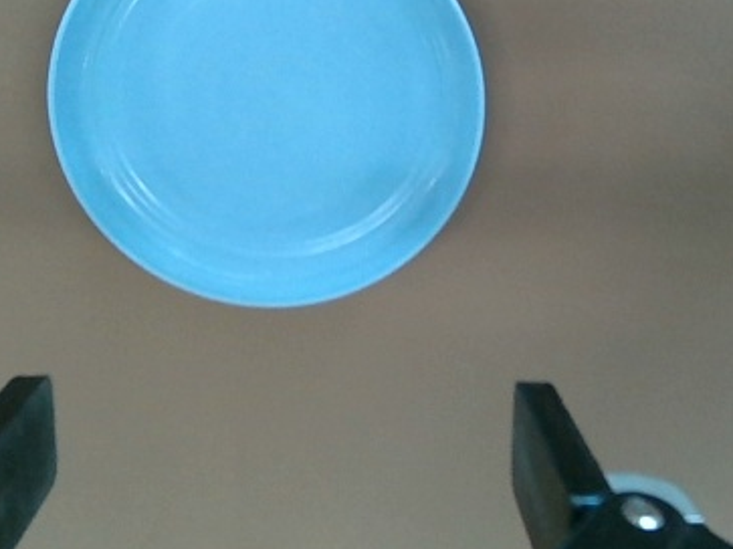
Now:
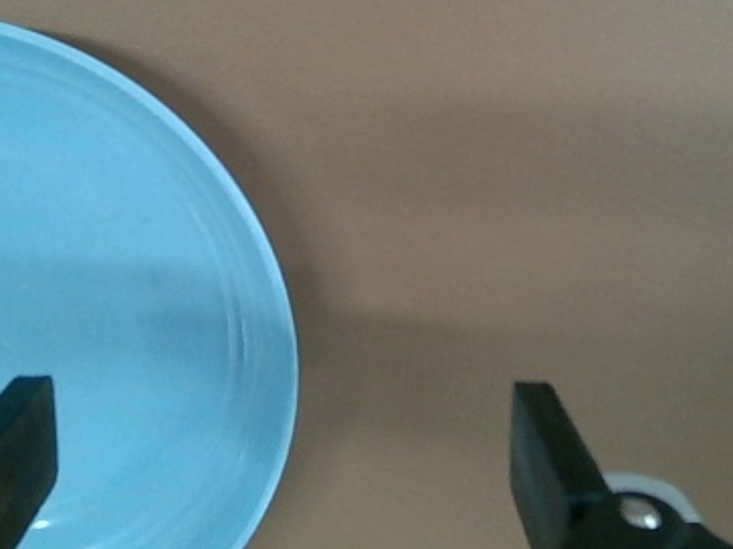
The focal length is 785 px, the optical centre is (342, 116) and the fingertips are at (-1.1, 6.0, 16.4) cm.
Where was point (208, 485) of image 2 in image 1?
[416, 192]
